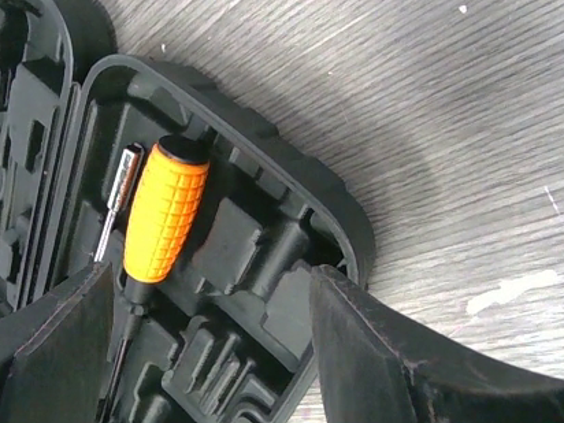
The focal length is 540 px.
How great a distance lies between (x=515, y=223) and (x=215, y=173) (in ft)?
0.361

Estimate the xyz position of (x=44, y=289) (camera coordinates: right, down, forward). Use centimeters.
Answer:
(-13.1, 4.3, 28.4)

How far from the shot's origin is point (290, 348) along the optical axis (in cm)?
20.9

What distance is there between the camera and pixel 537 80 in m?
0.165

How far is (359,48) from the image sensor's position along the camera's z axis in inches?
7.43

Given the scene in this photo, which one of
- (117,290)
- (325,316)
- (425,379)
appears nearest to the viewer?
(425,379)

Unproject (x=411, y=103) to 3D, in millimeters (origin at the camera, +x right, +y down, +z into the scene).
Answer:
(43, -36, 185)

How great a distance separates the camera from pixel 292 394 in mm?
210

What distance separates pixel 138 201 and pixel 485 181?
0.130 m

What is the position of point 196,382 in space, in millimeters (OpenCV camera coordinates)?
(-40, 80, 249)

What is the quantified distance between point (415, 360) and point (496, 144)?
0.370 feet

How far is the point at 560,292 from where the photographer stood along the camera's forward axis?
179 millimetres

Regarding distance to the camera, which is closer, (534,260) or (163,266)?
(534,260)

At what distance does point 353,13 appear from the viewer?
0.609 feet

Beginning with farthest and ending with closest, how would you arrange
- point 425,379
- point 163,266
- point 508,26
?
1. point 163,266
2. point 508,26
3. point 425,379

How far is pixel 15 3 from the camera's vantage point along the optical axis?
26.0 cm

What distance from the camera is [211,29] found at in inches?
8.53

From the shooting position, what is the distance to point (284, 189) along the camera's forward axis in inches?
8.38

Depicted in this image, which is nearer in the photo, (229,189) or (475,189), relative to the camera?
(475,189)

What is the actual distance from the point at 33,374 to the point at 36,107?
0.200 m

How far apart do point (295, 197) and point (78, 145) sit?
103mm

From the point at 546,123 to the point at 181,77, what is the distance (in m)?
0.124

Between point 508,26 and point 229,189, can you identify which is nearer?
point 508,26
